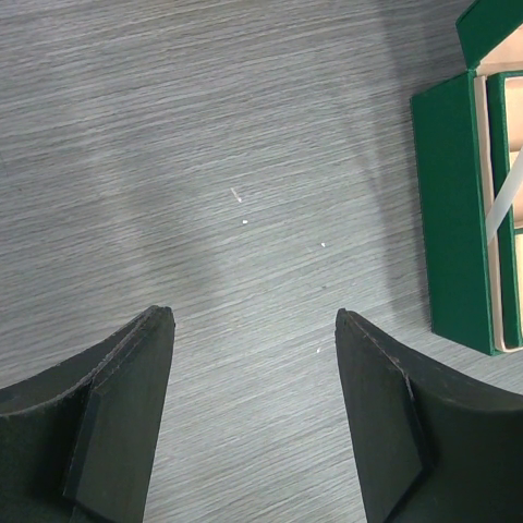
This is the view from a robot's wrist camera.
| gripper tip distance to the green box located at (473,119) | 18.5 cm. |
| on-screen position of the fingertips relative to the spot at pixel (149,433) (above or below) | Above. |
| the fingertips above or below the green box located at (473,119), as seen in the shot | Below. |
